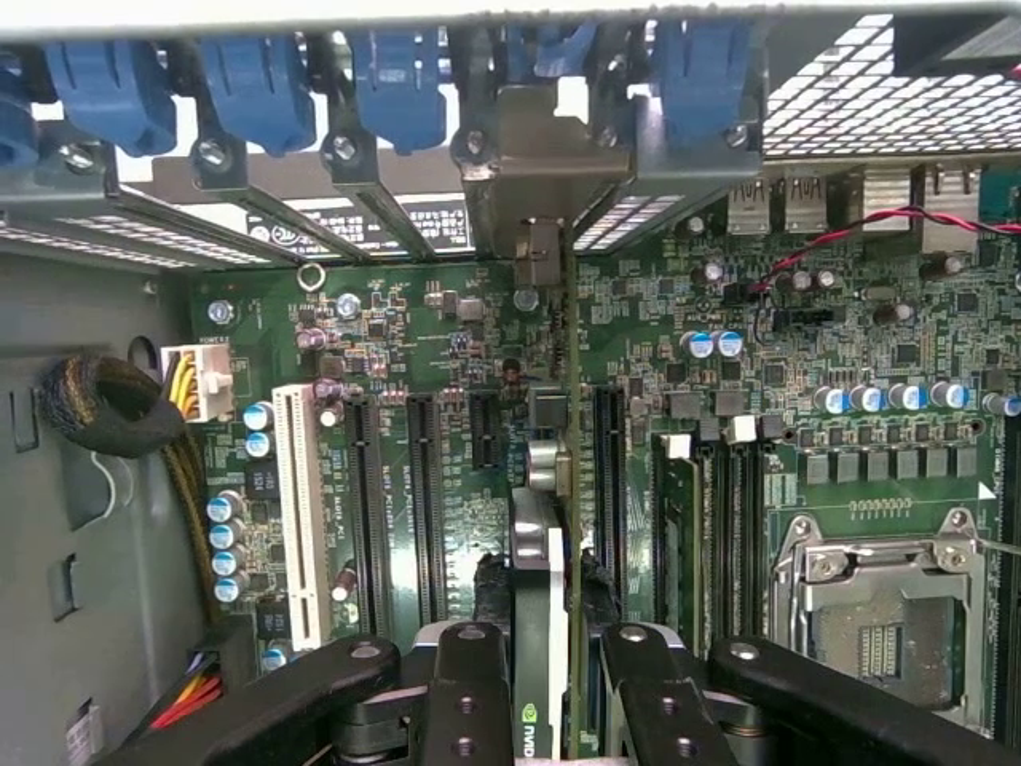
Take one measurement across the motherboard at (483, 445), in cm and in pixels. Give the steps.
True size ≈ 27.7 cm
Edges: (202, 425), (1004, 484)
Size in the image = √((1004 - 202)² + (484 - 425)²) = 804 px
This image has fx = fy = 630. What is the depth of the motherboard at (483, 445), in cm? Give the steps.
Depth = focal length · true size / size in the image = 630 · 27.7 / 804 = 21.7 cm
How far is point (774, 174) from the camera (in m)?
0.181
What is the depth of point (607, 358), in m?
0.210
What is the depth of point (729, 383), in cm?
21.2
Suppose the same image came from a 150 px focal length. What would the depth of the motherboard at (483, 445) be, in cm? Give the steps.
Depth = focal length · true size / size in the image = 150 · 27.7 / 804 = 5.2 cm
